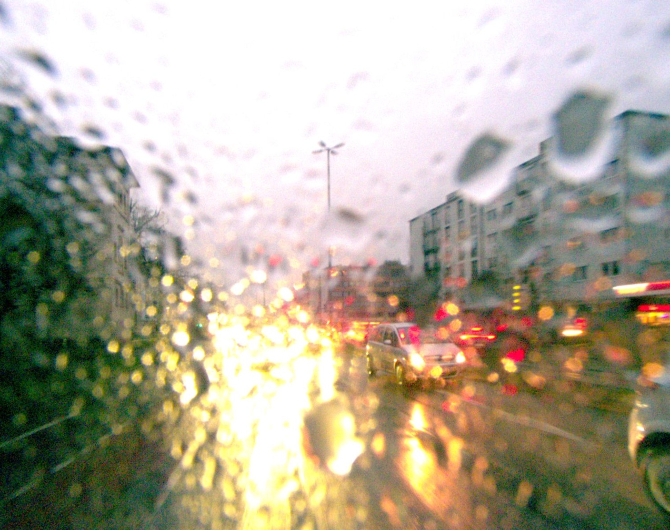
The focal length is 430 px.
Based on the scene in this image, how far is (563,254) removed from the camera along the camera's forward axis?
4351cm

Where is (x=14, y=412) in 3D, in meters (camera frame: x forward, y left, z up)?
(8.43, 6.90, -3.13)

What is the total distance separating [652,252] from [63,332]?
44.3 metres

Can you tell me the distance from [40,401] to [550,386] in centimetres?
1165

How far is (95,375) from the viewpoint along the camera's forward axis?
14489 mm

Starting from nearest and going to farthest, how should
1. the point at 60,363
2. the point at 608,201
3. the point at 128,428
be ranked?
the point at 128,428
the point at 60,363
the point at 608,201

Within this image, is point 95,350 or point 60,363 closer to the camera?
point 60,363

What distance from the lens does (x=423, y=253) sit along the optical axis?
68172 mm

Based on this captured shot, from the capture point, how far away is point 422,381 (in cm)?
1103

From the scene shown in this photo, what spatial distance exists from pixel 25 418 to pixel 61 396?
219 centimetres

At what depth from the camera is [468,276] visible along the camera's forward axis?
2255 inches

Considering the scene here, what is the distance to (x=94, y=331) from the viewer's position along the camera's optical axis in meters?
25.6

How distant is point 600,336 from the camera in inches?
1416

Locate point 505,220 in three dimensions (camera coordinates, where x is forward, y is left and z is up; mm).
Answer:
(51503, -18874, 4572)

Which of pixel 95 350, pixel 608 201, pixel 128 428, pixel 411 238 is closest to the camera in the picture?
pixel 128 428

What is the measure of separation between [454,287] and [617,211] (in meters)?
23.7

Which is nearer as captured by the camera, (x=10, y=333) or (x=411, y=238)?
(x=10, y=333)

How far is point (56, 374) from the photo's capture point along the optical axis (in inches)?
596

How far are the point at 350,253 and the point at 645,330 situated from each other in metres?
24.7

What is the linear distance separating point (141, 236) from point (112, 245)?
7218mm

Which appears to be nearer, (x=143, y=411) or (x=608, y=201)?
(x=143, y=411)

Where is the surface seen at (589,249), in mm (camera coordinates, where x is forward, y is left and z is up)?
(40904, -22261, 1116)

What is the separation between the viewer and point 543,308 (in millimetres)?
34646
